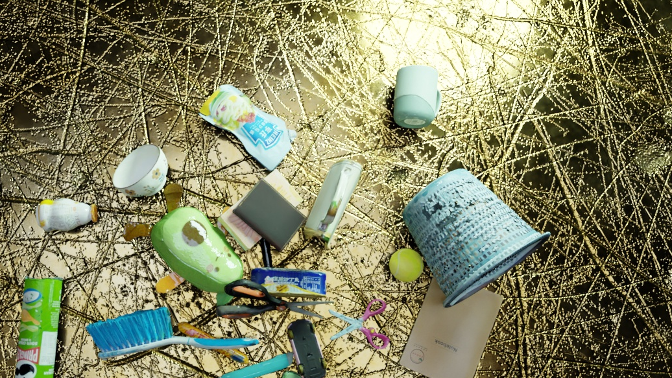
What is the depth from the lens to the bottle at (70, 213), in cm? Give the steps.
Opposite edges: (36, 215), (97, 214)
Physical size across the view ≈ 11.9 cm
Size in pixels = √((97 - 36)² + (215 - 214)²) = 61 px
Focal length ≈ 600 px
Depth = focal length × physical size / size in pixels = 600 × 11.9 / 61 = 117.0 cm
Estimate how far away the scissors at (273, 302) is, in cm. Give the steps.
Opposite edges: (217, 314), (319, 315)
Physical size across the view ≈ 19.2 cm
Size in pixels = √((319 - 217)² + (315 - 314)²) = 102 px
Depth = focal length × physical size / size in pixels = 600 × 19.2 / 102 = 112.9 cm
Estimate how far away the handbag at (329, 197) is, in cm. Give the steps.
Opposite edges: (350, 160), (315, 237)
Physical size across the view ≈ 15.8 cm
Size in pixels = √((350 - 315)² + (237 - 160)²) = 85 px
Depth = focal length × physical size / size in pixels = 600 × 15.8 / 85 = 111.5 cm
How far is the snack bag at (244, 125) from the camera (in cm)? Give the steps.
Opposite edges: (211, 94), (287, 154)
Physical size across the view ≈ 19.3 cm
Size in pixels = √((287 - 211)² + (154 - 94)²) = 97 px
Depth = focal length × physical size / size in pixels = 600 × 19.3 / 97 = 119.4 cm
